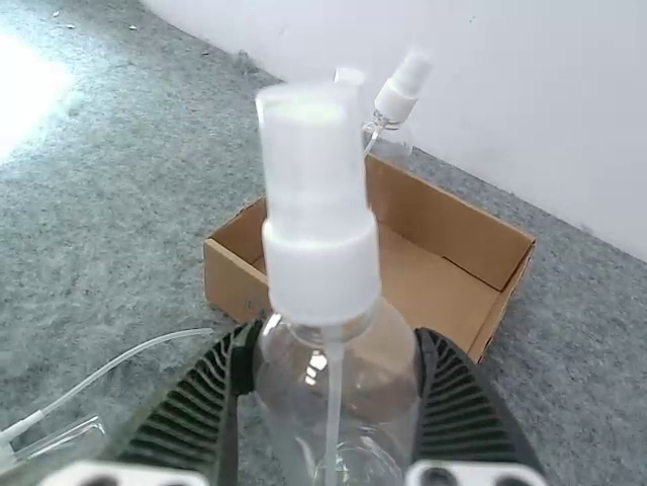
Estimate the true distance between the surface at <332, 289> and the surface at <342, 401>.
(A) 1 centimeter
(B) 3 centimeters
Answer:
(B) 3 centimeters
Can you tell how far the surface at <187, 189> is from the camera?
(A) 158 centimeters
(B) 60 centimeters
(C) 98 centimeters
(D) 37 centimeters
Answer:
(D) 37 centimeters
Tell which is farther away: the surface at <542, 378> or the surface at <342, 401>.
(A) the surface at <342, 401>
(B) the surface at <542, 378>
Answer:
(B) the surface at <542, 378>
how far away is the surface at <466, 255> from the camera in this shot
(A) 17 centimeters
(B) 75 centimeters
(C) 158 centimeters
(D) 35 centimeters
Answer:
(D) 35 centimeters
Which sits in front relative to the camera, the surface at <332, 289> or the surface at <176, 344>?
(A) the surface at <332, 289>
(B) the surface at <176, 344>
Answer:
(A) the surface at <332, 289>
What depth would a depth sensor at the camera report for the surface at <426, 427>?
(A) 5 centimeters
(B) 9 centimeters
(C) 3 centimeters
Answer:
(B) 9 centimeters
